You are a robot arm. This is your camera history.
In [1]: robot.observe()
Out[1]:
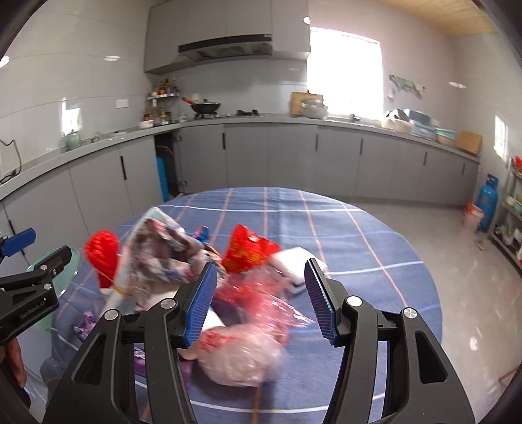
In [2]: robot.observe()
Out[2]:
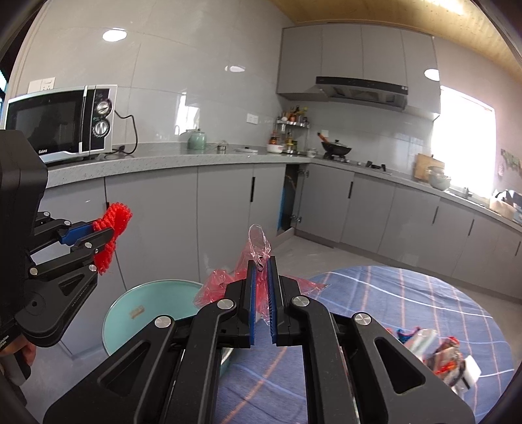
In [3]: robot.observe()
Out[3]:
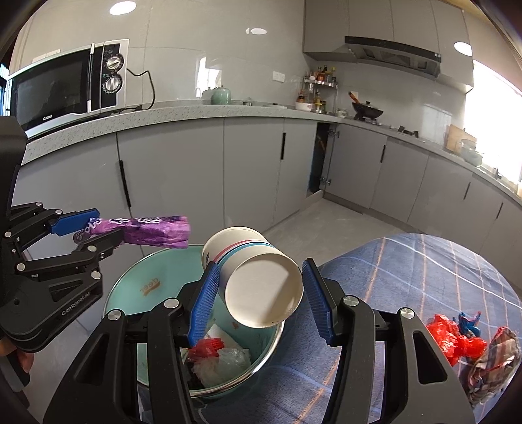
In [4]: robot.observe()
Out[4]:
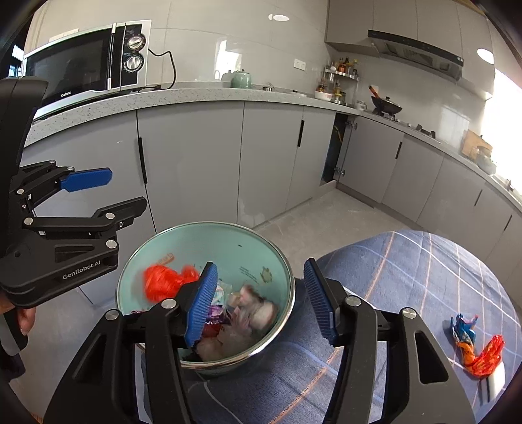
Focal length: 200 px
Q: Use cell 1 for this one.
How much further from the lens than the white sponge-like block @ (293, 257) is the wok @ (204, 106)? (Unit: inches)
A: 56.8
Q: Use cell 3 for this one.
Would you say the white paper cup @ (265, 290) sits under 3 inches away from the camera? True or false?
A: false
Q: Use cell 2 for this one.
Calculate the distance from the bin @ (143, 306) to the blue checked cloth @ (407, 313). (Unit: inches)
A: 20.0
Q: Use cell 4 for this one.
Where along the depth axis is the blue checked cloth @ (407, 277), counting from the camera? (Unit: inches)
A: 8.6
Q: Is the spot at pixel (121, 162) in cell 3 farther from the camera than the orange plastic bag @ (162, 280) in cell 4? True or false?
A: true
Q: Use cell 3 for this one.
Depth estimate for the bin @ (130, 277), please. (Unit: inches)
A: 9.0
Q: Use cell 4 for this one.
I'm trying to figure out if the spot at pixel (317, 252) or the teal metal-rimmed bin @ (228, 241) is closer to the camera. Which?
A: teal metal-rimmed bin @ (228, 241)
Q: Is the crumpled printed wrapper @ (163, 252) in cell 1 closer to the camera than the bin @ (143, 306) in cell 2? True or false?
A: true
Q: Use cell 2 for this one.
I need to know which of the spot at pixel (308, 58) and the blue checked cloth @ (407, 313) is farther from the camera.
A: spot at pixel (308, 58)
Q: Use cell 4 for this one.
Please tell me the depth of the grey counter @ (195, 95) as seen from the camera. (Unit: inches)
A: 19.5
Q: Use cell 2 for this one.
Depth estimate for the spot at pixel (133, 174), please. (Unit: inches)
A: 21.8
